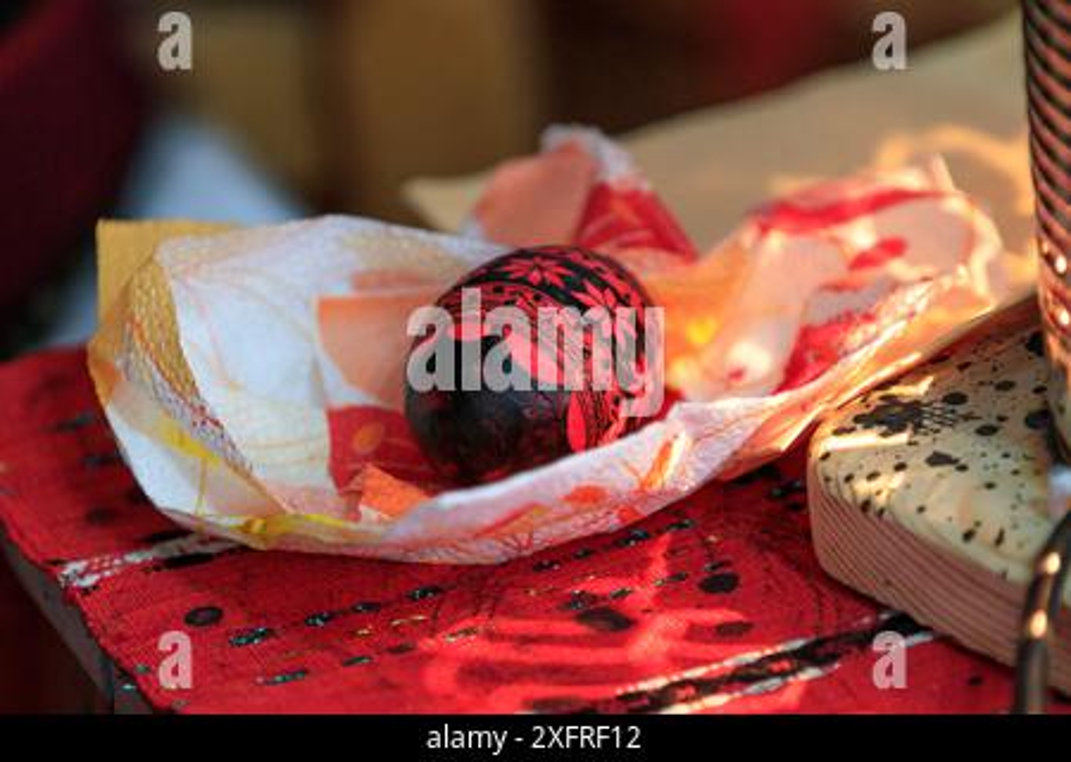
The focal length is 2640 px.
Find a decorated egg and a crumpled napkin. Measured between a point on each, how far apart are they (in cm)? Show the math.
Decorated egg: at (531, 363), depth ~ 50.2 cm
Crumpled napkin: at (339, 301), depth ~ 55.1 cm
Offset in the image plane ~ 4.2 cm
Depth offset = 55.1 - 50.2 = 4.9 cm
Distance = sqrt(offset in the image plane**2 + depth offset**2) = sqrt(4.2**2 + 4.9**2) = 6.5 cm
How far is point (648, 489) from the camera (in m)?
0.500
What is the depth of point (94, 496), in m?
0.560
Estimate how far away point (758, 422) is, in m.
0.509
